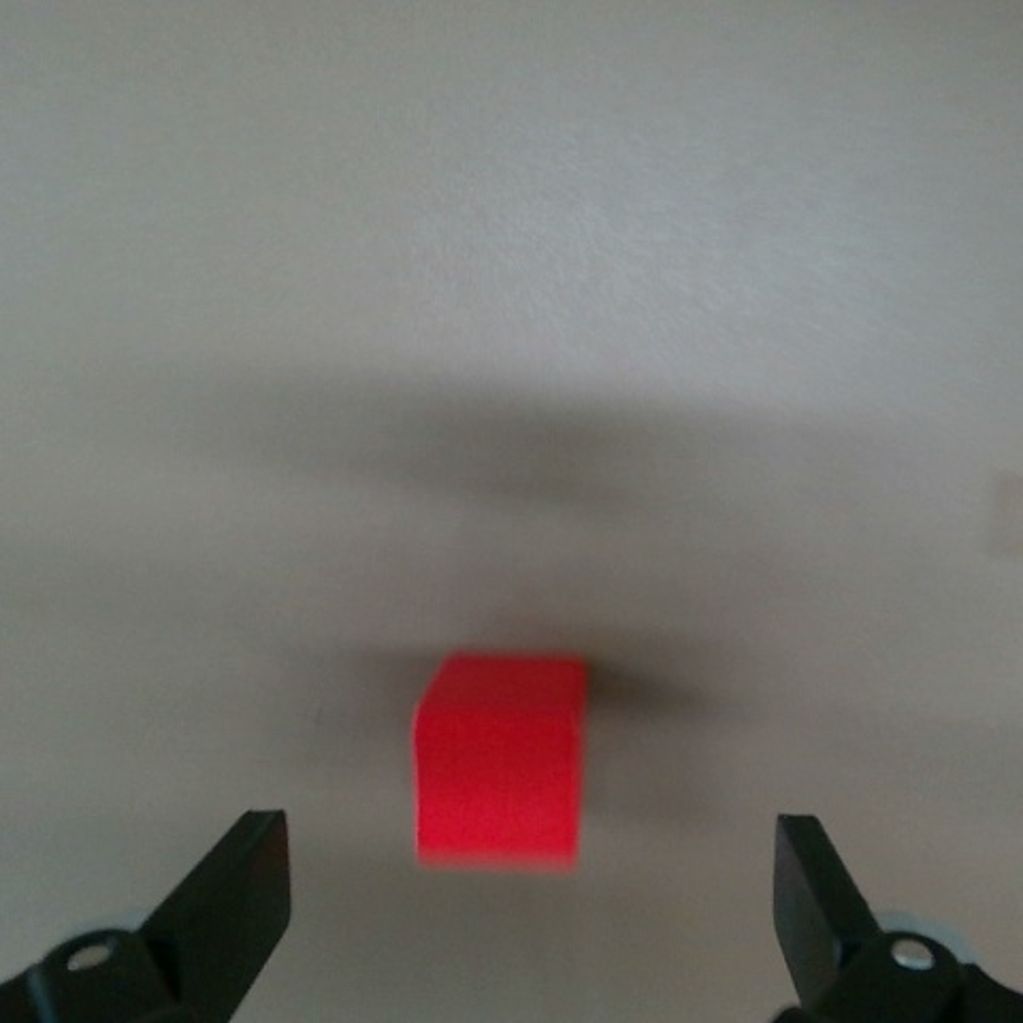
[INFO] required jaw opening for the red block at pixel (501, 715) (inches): 2
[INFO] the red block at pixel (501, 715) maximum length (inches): 3
